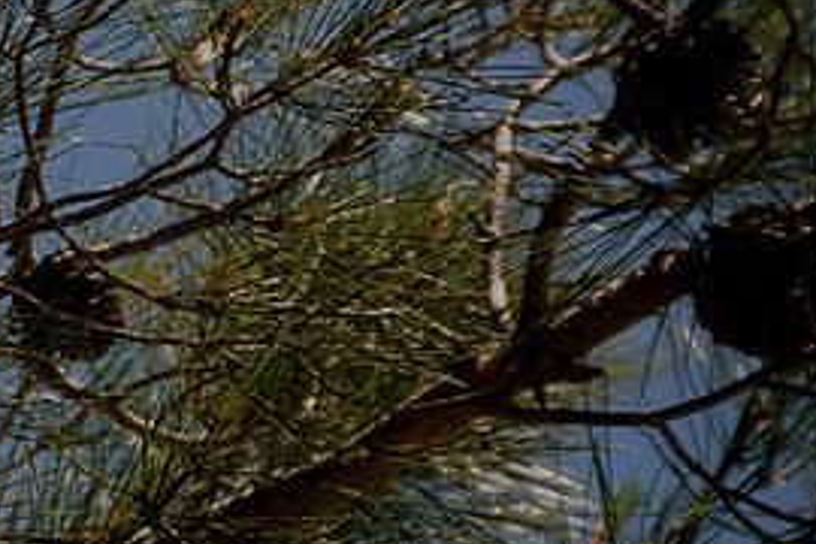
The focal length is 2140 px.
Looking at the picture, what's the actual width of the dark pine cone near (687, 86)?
Maybe 5.7 centimetres.

